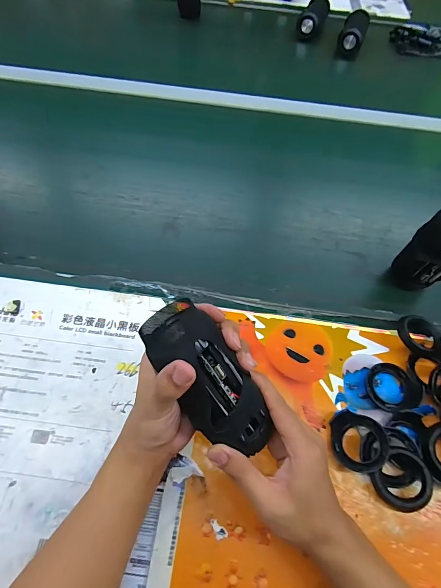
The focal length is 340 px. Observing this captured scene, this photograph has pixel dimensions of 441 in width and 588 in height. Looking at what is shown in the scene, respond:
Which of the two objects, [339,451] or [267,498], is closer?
[267,498]

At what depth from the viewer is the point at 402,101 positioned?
3.330 feet

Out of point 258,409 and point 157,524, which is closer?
point 258,409

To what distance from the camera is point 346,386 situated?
441 mm

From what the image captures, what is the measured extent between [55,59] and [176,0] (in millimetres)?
447

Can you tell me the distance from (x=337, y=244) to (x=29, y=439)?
52.6cm

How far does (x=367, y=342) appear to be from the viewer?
0.479 m

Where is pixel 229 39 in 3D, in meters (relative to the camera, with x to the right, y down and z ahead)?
(0.027, -0.770, 1.006)

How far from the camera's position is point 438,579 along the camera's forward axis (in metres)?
0.349

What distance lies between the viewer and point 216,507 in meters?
0.369

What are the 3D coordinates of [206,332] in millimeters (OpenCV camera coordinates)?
(-12, 33, 291)

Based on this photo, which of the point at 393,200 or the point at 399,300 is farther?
the point at 393,200

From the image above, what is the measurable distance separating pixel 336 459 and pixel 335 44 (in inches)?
43.59

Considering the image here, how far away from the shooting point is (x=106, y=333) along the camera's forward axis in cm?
46.5

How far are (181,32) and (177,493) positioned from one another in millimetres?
1199

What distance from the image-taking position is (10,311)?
46.8 cm

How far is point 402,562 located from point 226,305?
347 mm

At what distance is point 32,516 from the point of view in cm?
35.7

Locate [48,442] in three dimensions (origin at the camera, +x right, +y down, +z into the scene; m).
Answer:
(-0.201, 0.173, 0.392)

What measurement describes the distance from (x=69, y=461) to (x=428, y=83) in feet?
4.371

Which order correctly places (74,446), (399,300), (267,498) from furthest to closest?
(399,300), (74,446), (267,498)

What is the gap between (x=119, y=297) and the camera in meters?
0.491

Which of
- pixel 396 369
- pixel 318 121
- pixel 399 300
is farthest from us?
pixel 318 121
